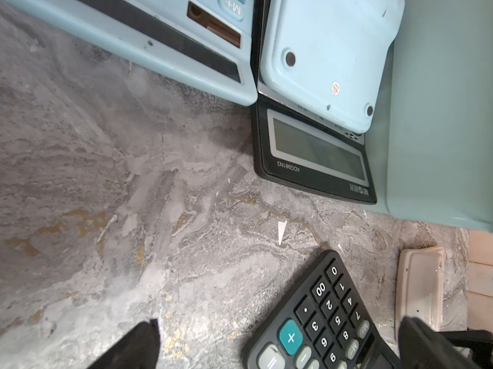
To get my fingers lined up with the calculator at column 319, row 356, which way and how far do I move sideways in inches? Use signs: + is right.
1.4
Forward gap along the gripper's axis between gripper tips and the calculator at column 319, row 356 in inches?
2.8
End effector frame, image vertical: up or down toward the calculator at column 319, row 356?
down
